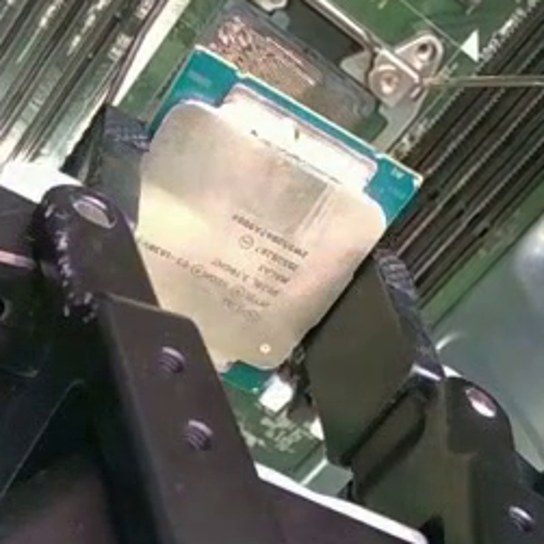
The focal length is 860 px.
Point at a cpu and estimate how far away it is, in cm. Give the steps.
Location: (265, 222)
Opposite edges: (140, 157), (344, 285)
Apparent span = √((344 - 140)² + (285 - 157)²) = 241 px
Real span ≈ 4.3 cm
Distance from the camera = focal length · real span / apparent span = 860 · 4.3 / 241 = 15.3 cm
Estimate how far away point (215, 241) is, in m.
0.148
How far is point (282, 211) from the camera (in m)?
0.146
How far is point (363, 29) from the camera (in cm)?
23.2
